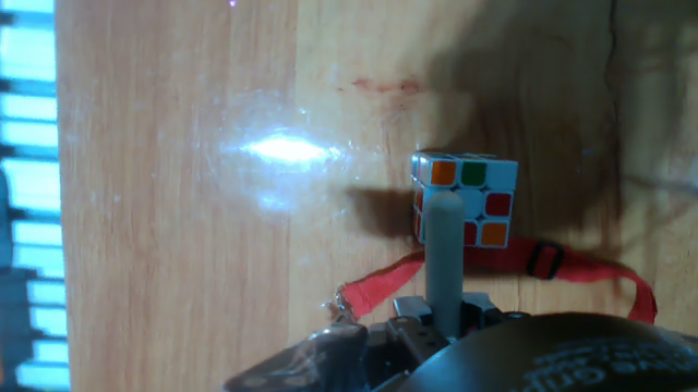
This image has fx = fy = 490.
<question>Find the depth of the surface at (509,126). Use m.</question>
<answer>0.362</answer>
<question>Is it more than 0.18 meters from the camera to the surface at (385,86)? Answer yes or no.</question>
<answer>yes</answer>
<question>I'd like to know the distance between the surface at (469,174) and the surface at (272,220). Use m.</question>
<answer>0.154</answer>
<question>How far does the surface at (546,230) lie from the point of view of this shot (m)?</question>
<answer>0.374</answer>
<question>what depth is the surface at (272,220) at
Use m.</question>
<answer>0.369</answer>
